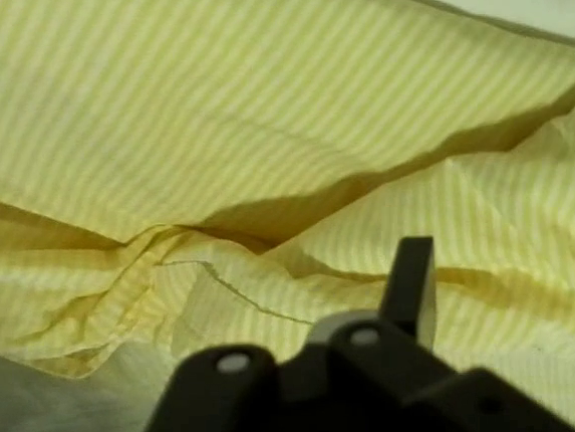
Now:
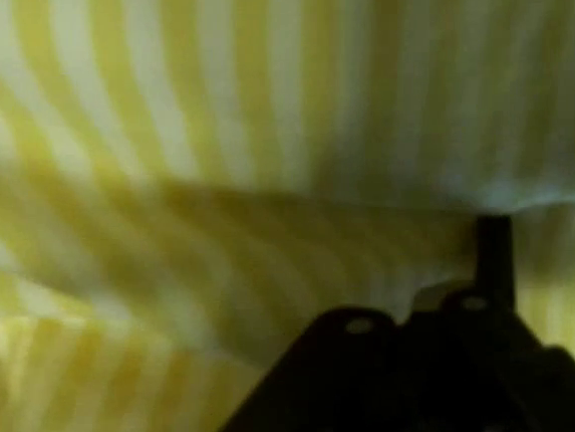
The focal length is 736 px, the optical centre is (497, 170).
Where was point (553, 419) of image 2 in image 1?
on the gripper
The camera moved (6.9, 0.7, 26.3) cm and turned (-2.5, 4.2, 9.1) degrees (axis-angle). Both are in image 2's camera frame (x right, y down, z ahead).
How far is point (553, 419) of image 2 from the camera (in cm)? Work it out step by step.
Match in image 1: it moves with the camera, so can't triangulate
Depth ≈ 8.8 cm
